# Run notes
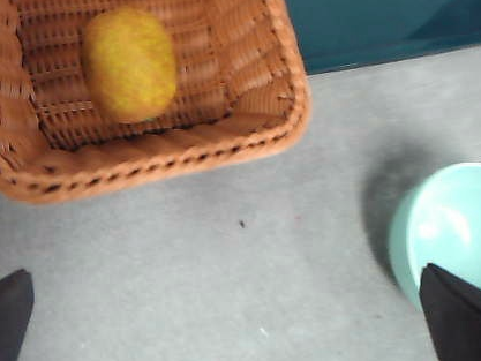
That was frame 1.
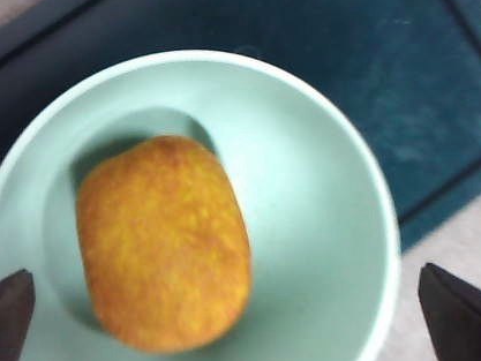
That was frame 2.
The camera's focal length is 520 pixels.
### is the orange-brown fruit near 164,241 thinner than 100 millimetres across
Yes

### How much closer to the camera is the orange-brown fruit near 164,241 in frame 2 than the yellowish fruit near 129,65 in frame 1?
144 millimetres

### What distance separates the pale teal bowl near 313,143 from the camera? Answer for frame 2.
178 millimetres

